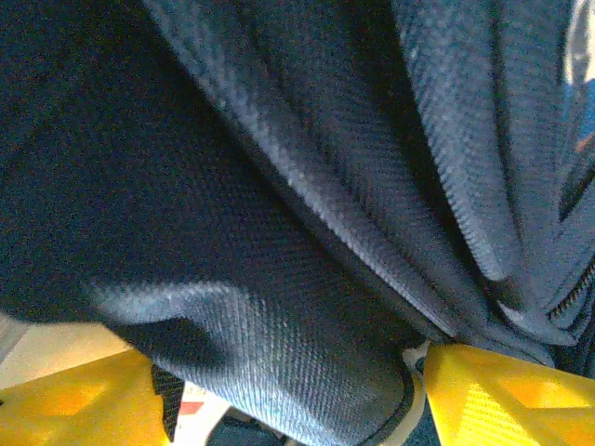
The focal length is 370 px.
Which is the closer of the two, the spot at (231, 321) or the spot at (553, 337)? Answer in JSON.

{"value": "spot at (231, 321)"}

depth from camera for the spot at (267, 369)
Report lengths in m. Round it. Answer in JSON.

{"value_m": 0.07}

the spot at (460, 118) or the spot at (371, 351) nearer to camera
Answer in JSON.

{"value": "spot at (460, 118)"}

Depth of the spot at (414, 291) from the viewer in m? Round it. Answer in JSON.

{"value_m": 0.08}

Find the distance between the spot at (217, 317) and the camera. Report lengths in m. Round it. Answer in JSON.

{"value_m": 0.06}

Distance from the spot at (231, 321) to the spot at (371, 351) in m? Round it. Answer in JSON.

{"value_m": 0.04}

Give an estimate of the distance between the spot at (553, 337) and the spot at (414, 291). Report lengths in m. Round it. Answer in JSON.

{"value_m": 0.08}

